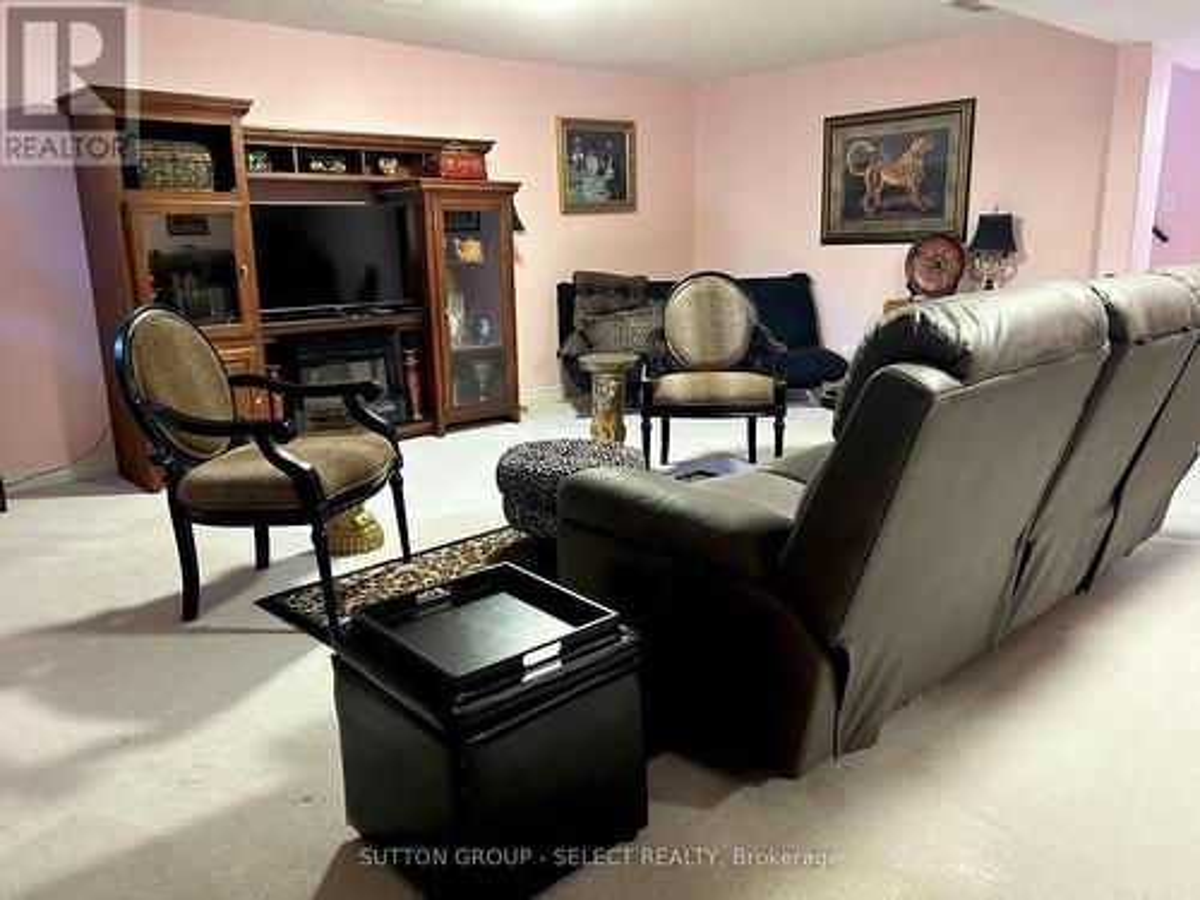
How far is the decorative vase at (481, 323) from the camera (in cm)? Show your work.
Edge pixels: (482, 306), (482, 344)
True size ≈ 22.5 cm
Size in pixels = 344 - 306 = 38 px
Focal length ≈ 900 px
Depth = focal length × true size / size in pixels = 900 × 22.5 / 38 = 532.9 cm
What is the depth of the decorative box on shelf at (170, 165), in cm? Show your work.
Edge pixels: (133, 164), (214, 167)
True size ≈ 35.5 cm
Size in pixels = √((214 - 133)² + (167 - 164)²) = 81 px
Depth = focal length × true size / size in pixels = 900 × 35.5 / 81 = 394.4 cm
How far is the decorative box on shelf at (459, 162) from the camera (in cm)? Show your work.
Edge pixels: (424, 162), (486, 162)
True size ≈ 34.9 cm
Size in pixels = 486 - 424 = 62 px
Depth = focal length × true size / size in pixels = 900 × 34.9 / 62 = 506.6 cm
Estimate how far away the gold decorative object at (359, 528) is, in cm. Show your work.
Edge pixels: (327, 531), (383, 531)
True size ≈ 20.0 cm
Size in pixels = 383 - 327 = 56 px
Depth = focal length × true size / size in pixels = 900 × 20.0 / 56 = 321.4 cm
